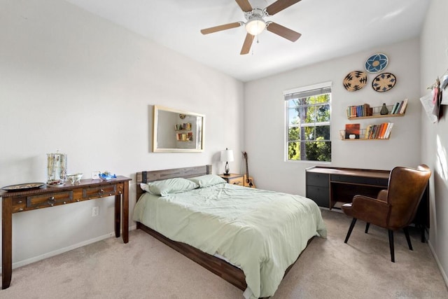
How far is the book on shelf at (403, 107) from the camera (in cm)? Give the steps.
Endpoints: (406, 98), (401, 114)
Actual span ≈ 25.4 cm
Apparent span = √((406 - 401)² + (114 - 98)²) = 17 px
Focal length ≈ 190 px
Distance = focal length · actual span / apparent span = 190 · 25.4 / 17 = 283.9 cm
